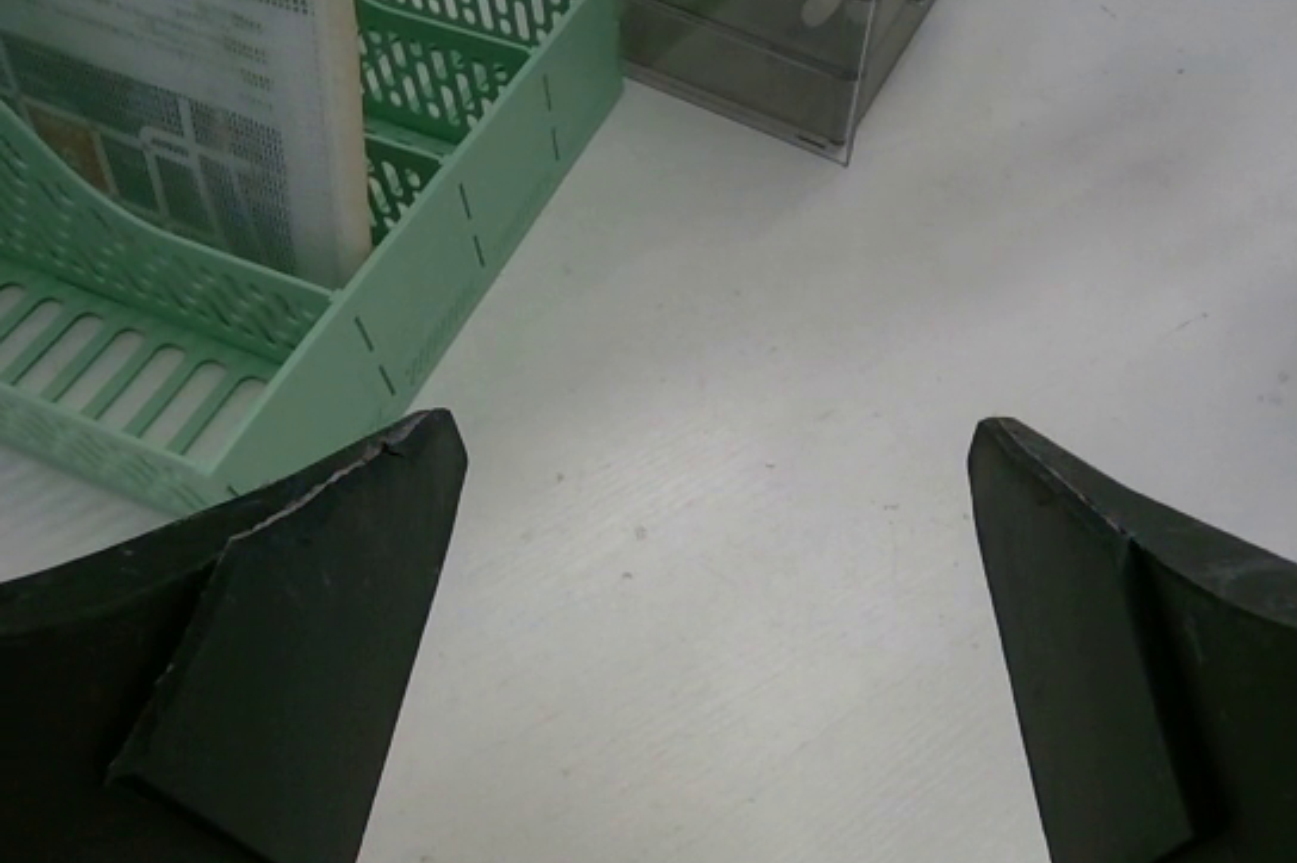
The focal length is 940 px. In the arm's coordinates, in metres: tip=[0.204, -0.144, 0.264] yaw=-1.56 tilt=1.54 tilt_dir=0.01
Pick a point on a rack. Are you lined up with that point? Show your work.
Rack: at (497, 199)
Spot straight below the gripper: (687, 782)
Error right in the image: about -0.104 m
Error up in the image: about 0.248 m
Image right, in the arm's axes = (cos(yaw), sin(yaw)) = (cos(-1.56), sin(-1.56)) = (0.011, -1.000)
Image up, in the arm's axes = (-sin(yaw), cos(yaw)) = (1.000, 0.011)
Move = error right * image right + error up * image up = -0.104 * (0.011, -1.000) + 0.248 * (1.000, 0.011) = (0.247, 0.107) m
New position = tip + move = (0.204, -0.144) + (0.247, 0.107) = (0.451, -0.037) m
Length of the move = sqrt(0.247^2 + 0.107^2) = 0.269 m
Lined up (within 0.02 m)? 0.269 >= 0.02, so no
